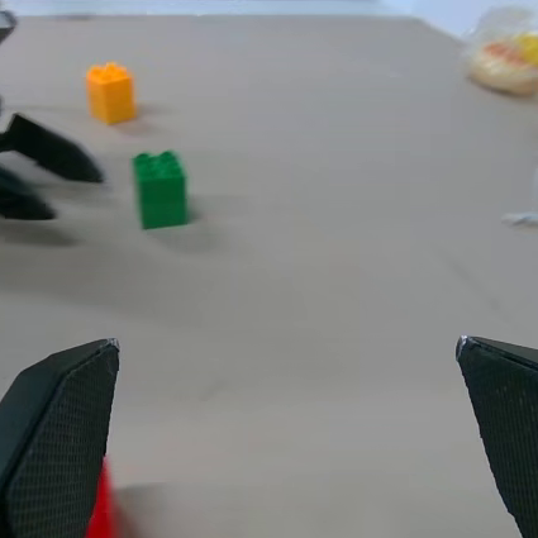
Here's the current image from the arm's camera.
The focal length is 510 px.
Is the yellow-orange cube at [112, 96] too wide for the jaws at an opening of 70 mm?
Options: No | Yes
No
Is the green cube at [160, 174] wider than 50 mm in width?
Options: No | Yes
No
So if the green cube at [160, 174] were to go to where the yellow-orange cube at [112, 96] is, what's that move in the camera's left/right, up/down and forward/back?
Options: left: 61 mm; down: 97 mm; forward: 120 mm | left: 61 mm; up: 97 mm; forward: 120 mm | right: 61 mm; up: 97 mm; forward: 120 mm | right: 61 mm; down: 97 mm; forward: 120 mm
left: 61 mm; up: 97 mm; forward: 120 mm
